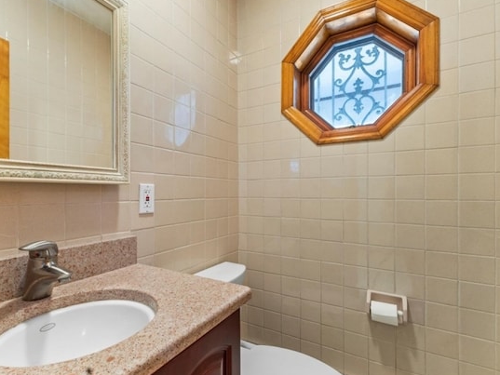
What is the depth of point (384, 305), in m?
1.303
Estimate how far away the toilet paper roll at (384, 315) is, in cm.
123.8
